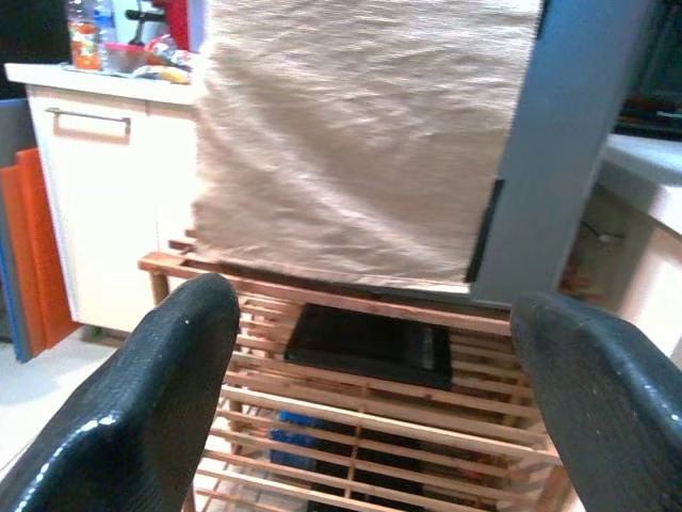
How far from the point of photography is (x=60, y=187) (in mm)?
1076

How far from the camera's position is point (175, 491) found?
0.227 feet

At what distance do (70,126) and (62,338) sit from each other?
0.635 metres

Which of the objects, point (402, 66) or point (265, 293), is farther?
point (265, 293)

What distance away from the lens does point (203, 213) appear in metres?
0.470

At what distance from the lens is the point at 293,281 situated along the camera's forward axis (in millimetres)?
538

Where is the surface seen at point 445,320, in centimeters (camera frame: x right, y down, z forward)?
(11.4, 7.2, 48.9)

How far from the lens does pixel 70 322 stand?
1.282 metres

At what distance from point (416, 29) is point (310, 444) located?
73.5 centimetres

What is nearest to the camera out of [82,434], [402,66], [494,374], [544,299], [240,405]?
[82,434]

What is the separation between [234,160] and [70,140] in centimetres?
80.4

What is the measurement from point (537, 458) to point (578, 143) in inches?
15.55

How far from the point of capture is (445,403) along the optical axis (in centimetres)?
63.3

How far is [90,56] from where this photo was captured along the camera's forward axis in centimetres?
99.4

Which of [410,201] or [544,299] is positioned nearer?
[544,299]

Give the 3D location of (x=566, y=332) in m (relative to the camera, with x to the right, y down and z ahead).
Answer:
(0.041, 0.014, 0.079)

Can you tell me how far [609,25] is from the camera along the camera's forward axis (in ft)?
1.249

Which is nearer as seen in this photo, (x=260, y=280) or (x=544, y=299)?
(x=544, y=299)

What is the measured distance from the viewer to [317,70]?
0.401m

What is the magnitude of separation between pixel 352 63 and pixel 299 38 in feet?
0.170

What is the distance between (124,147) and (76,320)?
1.847 ft

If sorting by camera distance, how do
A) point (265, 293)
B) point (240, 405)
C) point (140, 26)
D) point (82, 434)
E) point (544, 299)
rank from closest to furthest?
point (82, 434), point (544, 299), point (265, 293), point (240, 405), point (140, 26)

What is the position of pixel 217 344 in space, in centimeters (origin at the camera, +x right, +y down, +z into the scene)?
(-2.5, 1.7, 8.6)
